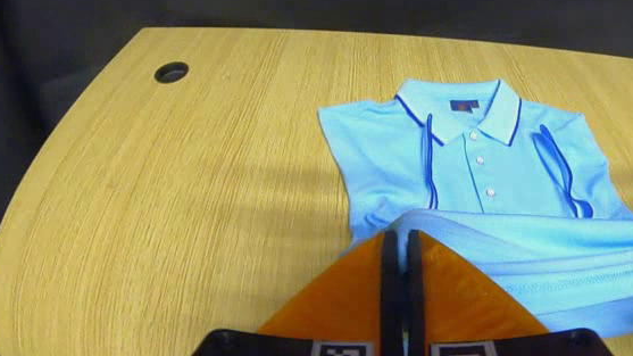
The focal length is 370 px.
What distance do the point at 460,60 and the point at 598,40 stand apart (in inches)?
11.19

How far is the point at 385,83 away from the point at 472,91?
0.411 ft

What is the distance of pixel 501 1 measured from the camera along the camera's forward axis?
441 millimetres

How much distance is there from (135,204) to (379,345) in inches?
14.44

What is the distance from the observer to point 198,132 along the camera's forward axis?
44.7 centimetres

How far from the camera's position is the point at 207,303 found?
1.010ft

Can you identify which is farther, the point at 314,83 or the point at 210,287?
the point at 314,83

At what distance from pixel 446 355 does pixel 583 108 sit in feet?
1.75

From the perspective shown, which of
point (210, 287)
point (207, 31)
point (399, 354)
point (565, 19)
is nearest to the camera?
point (399, 354)

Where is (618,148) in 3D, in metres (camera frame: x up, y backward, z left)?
(0.022, -0.370, -0.406)

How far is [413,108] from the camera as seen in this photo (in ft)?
1.44

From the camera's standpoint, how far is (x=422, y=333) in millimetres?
87

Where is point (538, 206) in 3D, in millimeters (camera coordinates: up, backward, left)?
(-45, -331, -226)

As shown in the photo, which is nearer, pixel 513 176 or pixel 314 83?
pixel 513 176

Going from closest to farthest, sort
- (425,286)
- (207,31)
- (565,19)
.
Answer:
(425,286) → (565,19) → (207,31)

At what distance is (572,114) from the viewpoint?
0.41 meters

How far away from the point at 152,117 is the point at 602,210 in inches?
22.58

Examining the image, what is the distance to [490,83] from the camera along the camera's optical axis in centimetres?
46.3

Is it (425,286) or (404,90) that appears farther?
(404,90)

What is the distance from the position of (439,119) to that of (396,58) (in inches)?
6.76

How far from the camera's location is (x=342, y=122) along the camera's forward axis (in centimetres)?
43.7

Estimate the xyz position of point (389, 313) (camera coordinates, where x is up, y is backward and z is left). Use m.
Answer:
(-0.046, -0.098, -0.018)

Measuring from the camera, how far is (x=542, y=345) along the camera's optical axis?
6.5 cm
